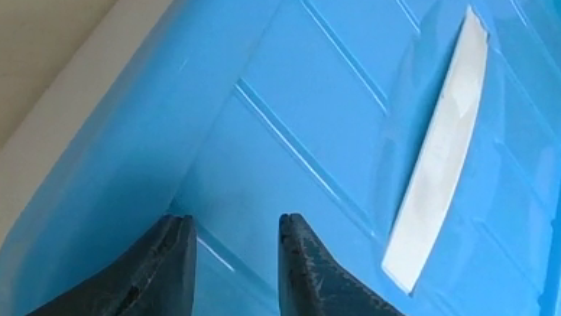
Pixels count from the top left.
- nearest pick (the spot at (414, 132), the spot at (249, 248)): The spot at (249, 248).
- lens-to-spot at (301, 153) distance: 19.2 centimetres.
- the spot at (46, 228)-to-spot at (45, 32) depth gap: 19.3 centimetres.
- the spot at (46, 228) → the spot at (45, 32) length: 22.2 centimetres.
- the spot at (531, 165) depth (from camera): 30.2 centimetres.
- camera-to-spot at (352, 240) distance: 20.6 centimetres.
- distance from the spot at (414, 132) to the spot at (249, 248): 9.4 centimetres.
